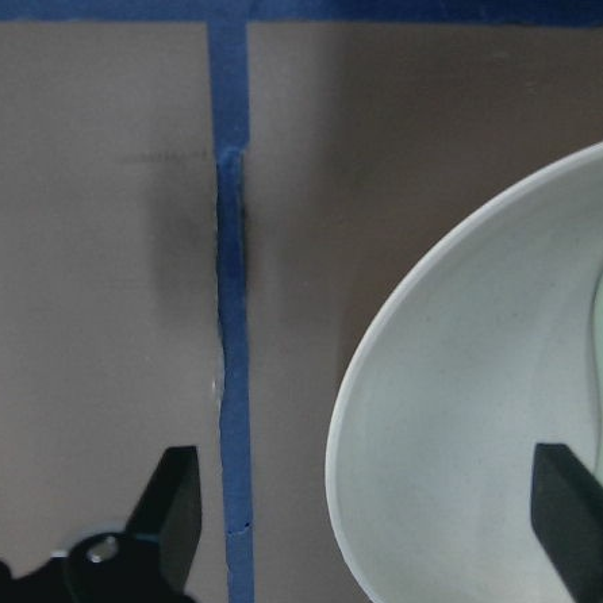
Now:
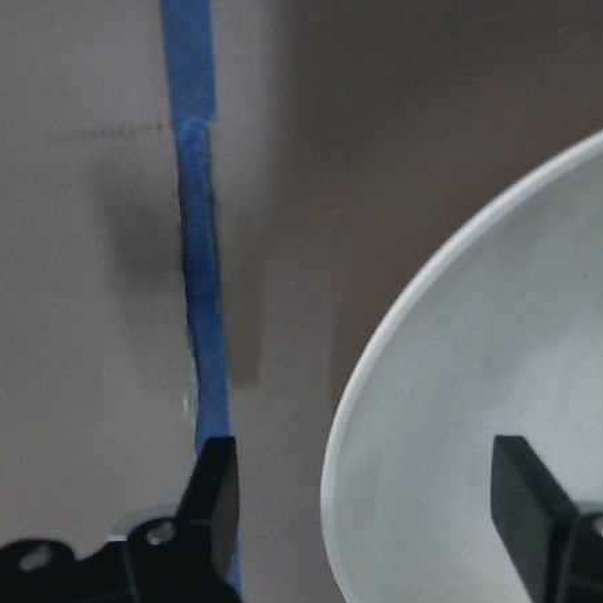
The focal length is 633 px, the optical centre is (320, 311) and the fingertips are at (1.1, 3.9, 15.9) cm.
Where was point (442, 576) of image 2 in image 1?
[432, 551]
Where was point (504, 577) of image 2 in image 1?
[491, 559]
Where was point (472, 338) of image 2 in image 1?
[457, 336]
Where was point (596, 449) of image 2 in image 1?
[567, 438]
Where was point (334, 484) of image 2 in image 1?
[336, 463]
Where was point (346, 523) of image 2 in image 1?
[348, 500]
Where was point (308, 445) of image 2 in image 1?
[316, 427]
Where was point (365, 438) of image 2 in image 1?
[364, 421]
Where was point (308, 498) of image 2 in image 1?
[316, 475]
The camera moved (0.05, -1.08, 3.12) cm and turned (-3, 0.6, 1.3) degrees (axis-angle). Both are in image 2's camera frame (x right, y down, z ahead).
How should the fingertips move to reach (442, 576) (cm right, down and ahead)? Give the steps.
Same point in image 1: (432, 551)
Lens distortion: small
Without the rotation = (432, 551) rotated by (3, -0.6, -1.3) degrees = (428, 511)
Shift in y = 511 - 576 = -65 px
Pixels from centre = 511 - 311 = 200 px
Depth = (focal length × move down - pixels from centre × move ahead) / shift = (633 × (-1.08) - 200 × 3.12) / (-65) = (-683.64 - 624) / (-65) = -1307.64 / (-65) = 20.1 cm
Right of the camera = (x - centre x) × depth / focal length = (442 - 320) × 20.1 / 633 = 3.9 cm
Down from the camera = (y - centre y) × depth / focal length = (576 - 311) × 20.1 / 633 = 8.4 cm
Offset = (right, down, depth) - fingertips = (3.9, 8.4, 20.1) - (1.1, 3.9, 15.9) = (2.8, 4.5, 4.2) cm
Is that point where the fingertips would close? no
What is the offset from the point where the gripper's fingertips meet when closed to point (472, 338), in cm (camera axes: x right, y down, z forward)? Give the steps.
Same point in image 1: (457, 336)
Lens distortion: small
Without the rotation = (457, 336) rotated by (3, -0.6, -1.3) degrees = (450, 300)
Shift in y = 300 - 338 = -38 px
Pixels from centre = 300 - 311 = -11 px
Depth = (focal length × move down - pixels from centre × move ahead) / shift = (633 × (-1.08) - (-11) × 3.12) / (-38) = (-683.64 - (-34.32)) / (-38) = -649.32 / (-38) = 17.1 cm
Right of the camera = (x - centre x) × depth / focal length = (472 - 320) × 17.1 / 633 = 4.1 cm
Down from the camera = (y - centre y) × depth / focal length = (338 - 311) × 17.1 / 633 = 0.7 cm
Offset = (right, down, depth) - fingertips = (4.1, 0.7, 17.1) - (1.1, 3.9, 15.9) = (3.0, -3.2, 1.2) cm
Is that point where the fingertips would close? no
